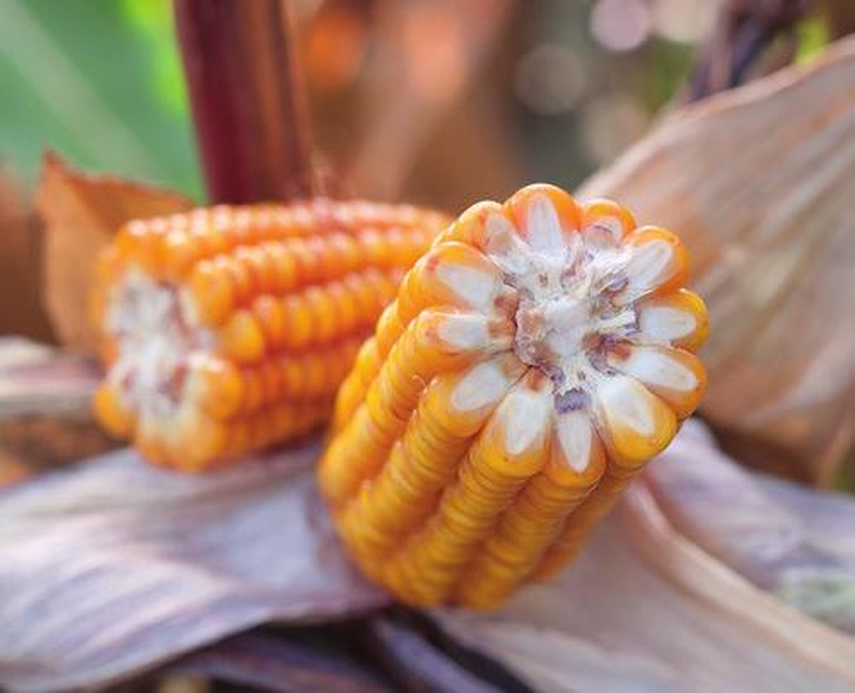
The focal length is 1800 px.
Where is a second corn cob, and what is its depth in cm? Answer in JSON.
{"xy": [511, 395], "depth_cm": 29.3}
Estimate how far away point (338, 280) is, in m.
0.396
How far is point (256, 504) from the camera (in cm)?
40.2
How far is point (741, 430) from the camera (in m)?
0.421
